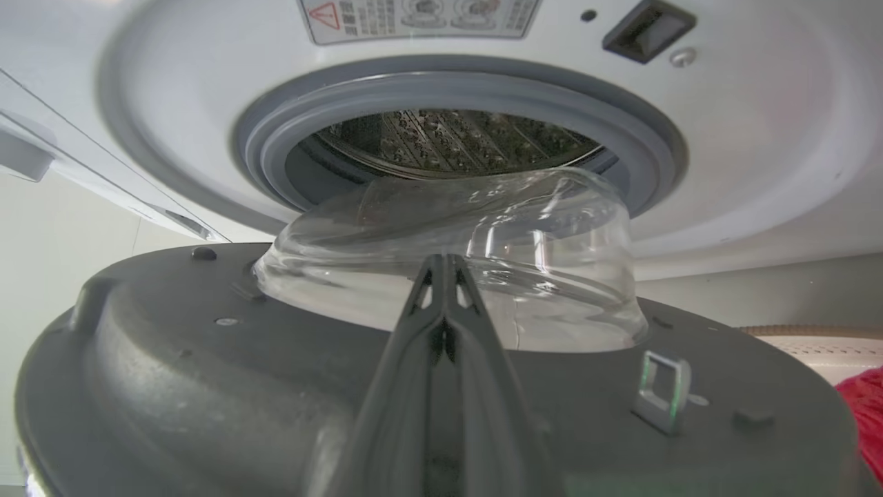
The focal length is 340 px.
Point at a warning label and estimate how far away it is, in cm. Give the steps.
Location: (341, 19)
Edge pixels: (307, 22), (530, 22)
Span in the image = 530 - 307 = 223 px
Real span ≈ 8.3 cm
Depth = focal length × real span / span in the image = 340 × 8.3 / 223 = 12.7 cm
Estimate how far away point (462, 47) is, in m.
0.138
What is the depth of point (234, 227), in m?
0.393
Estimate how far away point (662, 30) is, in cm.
12.1
